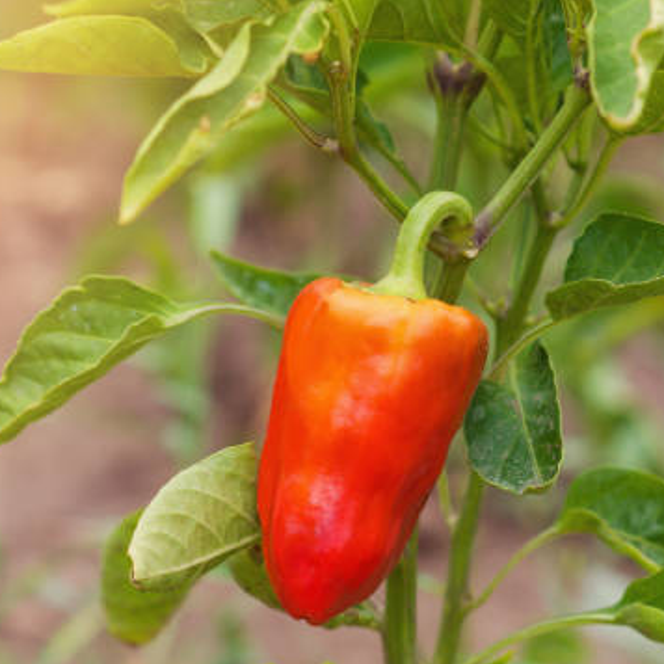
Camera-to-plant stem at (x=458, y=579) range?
0.593m
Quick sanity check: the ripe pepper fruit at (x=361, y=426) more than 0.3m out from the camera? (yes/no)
yes
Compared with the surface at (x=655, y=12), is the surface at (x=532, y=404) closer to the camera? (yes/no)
no
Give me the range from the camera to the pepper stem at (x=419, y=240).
0.498m
